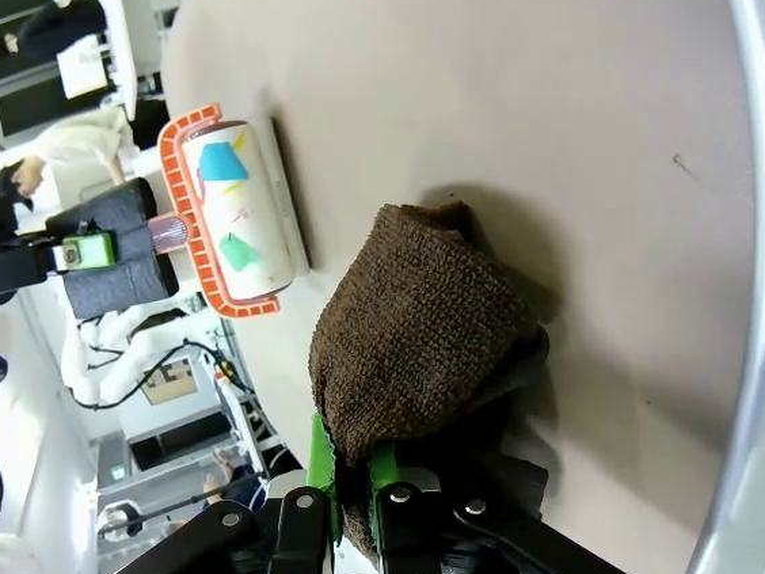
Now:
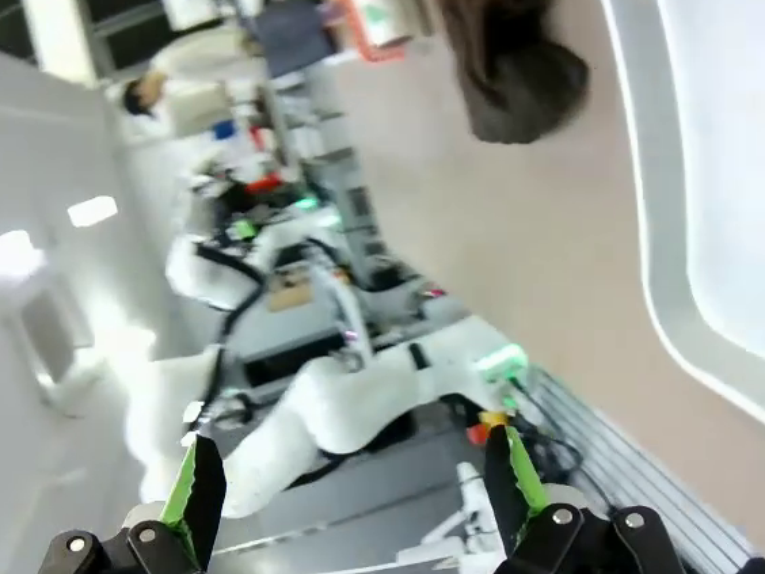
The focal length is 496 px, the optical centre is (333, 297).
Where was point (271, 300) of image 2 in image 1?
[151, 392]
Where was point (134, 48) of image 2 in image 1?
[24, 113]
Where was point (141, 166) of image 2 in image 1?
hidden
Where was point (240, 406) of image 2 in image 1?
[124, 516]
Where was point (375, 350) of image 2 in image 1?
[261, 453]
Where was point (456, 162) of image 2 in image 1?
hidden
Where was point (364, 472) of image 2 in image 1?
hidden
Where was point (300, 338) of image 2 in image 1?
[188, 423]
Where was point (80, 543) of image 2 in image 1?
on the gripper
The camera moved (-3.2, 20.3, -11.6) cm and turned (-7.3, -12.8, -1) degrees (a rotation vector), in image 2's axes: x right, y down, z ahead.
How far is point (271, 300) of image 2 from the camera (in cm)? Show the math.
Same point in image 1: (151, 392)
Lens distortion: too large to triangulate
Estimated depth ~ 339.3 cm
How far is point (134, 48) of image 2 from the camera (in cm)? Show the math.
Same point in image 1: (24, 113)
Lens distortion: too large to triangulate
Estimated depth ~ 456.2 cm
